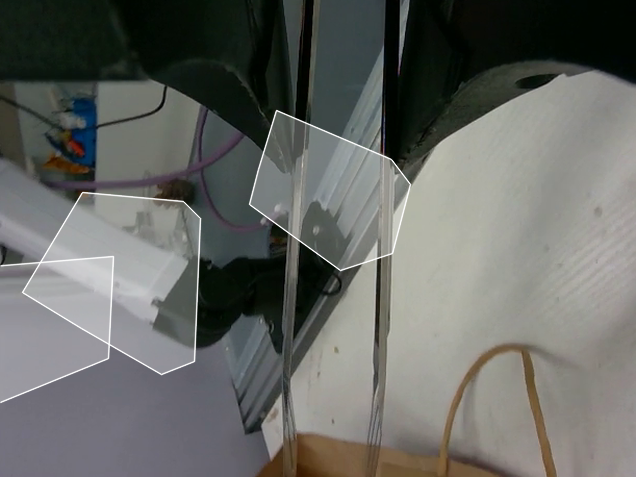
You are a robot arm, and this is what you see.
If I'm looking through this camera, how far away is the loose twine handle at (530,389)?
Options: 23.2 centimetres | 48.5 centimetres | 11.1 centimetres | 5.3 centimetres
23.2 centimetres
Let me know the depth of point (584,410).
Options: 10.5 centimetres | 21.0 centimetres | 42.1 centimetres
21.0 centimetres
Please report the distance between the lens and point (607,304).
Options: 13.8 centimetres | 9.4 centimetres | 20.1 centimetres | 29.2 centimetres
20.1 centimetres
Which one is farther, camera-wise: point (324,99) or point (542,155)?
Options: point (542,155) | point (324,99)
point (324,99)
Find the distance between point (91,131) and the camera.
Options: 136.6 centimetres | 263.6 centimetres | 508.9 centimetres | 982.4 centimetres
263.6 centimetres
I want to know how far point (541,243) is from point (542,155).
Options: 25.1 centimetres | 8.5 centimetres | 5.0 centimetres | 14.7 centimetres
5.0 centimetres
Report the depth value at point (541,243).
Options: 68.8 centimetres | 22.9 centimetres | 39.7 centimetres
22.9 centimetres
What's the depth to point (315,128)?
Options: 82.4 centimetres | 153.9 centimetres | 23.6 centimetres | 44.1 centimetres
44.1 centimetres
